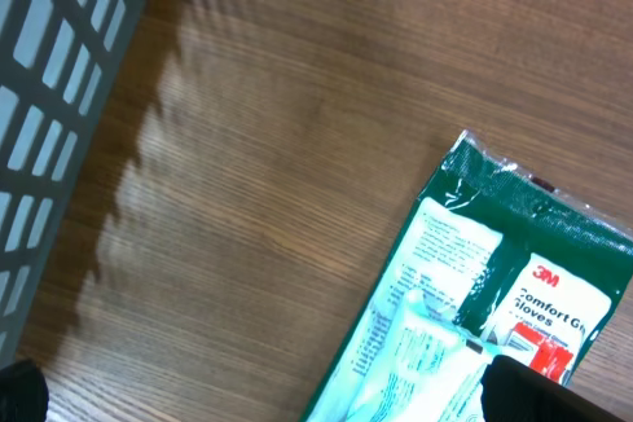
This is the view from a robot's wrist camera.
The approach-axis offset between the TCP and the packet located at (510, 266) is 15 centimeters.
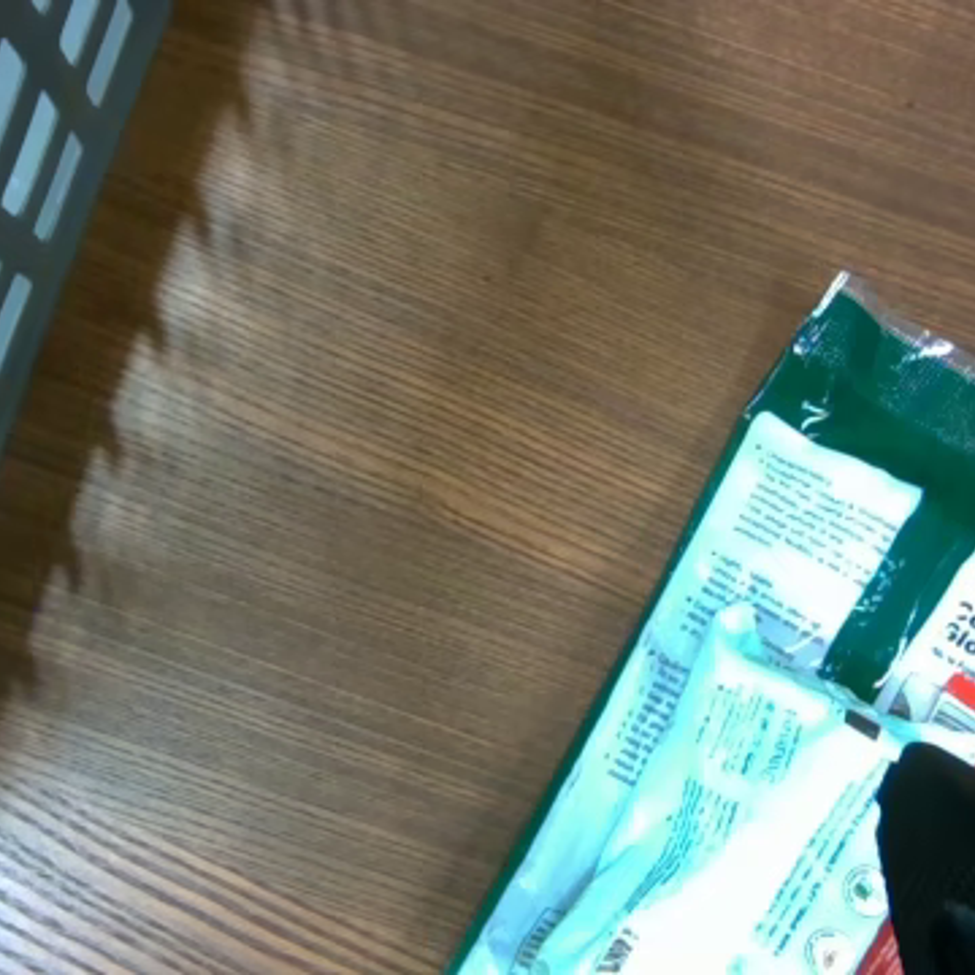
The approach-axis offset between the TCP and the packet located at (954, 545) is 15 centimeters.
